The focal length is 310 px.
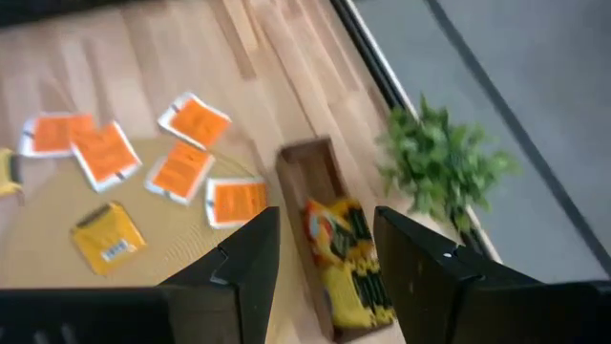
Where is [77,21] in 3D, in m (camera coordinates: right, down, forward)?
(-0.361, -0.236, 0.489)

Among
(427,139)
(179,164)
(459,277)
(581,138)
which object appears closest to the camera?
(459,277)

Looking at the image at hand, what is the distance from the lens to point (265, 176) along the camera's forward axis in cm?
45.0

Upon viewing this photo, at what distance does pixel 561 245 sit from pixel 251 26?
1.74 metres

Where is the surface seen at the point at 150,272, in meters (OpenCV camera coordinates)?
(-0.194, 0.131, 0.389)

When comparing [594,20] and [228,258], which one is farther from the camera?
[594,20]

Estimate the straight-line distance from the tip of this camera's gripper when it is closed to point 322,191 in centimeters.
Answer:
33.8

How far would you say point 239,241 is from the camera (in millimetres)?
76

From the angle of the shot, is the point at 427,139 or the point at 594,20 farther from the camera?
the point at 594,20

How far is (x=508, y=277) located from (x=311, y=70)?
49.5 centimetres

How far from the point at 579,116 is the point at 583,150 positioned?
185mm

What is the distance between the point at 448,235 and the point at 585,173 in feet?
5.38

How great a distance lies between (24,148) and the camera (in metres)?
0.42

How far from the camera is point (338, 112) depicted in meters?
0.50

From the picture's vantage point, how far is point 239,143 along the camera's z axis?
0.46 meters

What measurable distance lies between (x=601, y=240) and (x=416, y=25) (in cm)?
143.3

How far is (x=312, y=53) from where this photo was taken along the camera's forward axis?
529 mm

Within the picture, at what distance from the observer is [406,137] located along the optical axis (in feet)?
1.22

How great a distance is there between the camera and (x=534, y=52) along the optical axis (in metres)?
1.69

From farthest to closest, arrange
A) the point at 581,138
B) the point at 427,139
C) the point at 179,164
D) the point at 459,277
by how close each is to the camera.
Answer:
the point at 581,138 → the point at 179,164 → the point at 427,139 → the point at 459,277

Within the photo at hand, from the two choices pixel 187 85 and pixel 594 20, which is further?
pixel 594 20

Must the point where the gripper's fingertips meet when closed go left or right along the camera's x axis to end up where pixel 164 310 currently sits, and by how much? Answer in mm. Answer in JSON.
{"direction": "left", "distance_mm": 26}

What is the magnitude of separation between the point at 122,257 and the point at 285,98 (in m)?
0.32

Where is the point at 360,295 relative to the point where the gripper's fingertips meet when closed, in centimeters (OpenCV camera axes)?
(5.3, 12.2, 23.5)

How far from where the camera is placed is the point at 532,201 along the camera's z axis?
152.5 cm

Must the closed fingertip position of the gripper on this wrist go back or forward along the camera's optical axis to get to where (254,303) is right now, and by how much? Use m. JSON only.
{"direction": "back", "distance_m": 0.040}

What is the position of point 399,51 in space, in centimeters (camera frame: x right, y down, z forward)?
(52.1, -64.0, 166.9)
